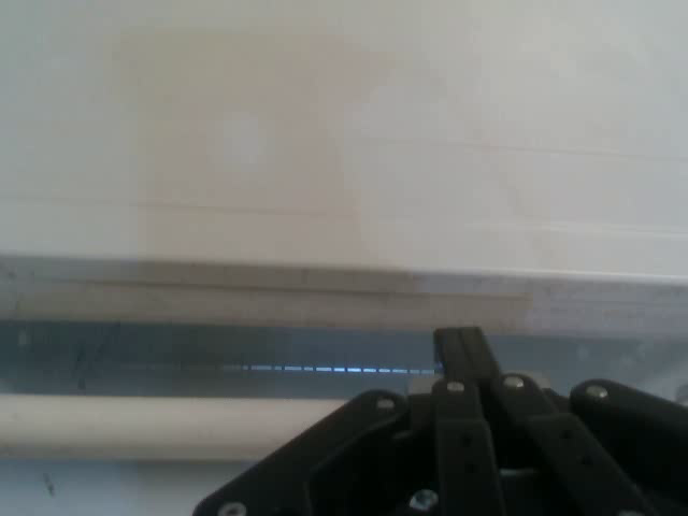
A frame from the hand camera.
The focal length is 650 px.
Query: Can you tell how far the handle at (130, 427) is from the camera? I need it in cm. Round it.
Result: 20
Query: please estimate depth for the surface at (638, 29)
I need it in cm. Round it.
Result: 29
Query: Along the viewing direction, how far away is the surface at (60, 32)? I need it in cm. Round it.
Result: 25
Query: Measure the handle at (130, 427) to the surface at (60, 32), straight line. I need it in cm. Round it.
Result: 15
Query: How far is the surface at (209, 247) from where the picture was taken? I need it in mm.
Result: 212
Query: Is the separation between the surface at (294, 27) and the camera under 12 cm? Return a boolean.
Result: False
